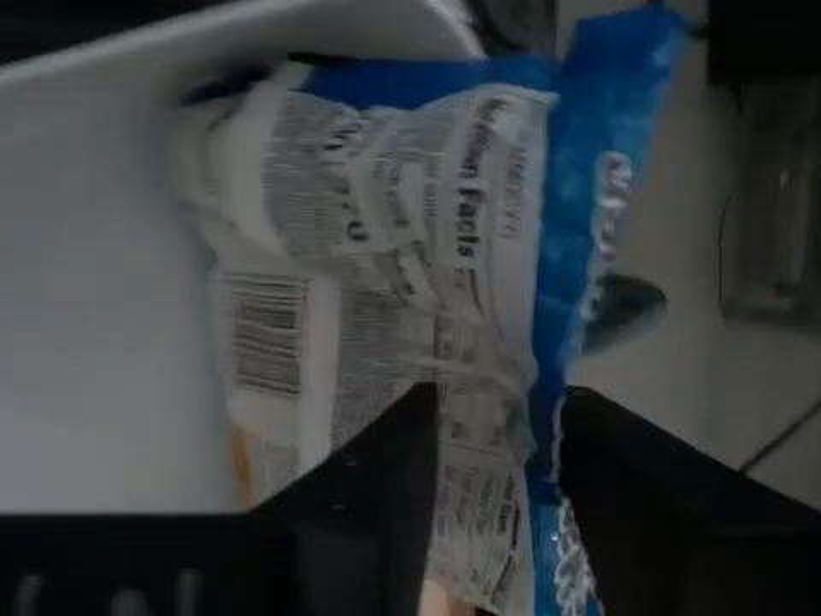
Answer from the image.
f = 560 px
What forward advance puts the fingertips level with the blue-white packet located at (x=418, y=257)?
7 mm
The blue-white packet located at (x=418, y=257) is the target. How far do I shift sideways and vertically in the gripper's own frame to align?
left: 17 mm, up: 29 mm
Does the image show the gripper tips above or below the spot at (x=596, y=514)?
above
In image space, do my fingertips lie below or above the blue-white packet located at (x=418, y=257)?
below
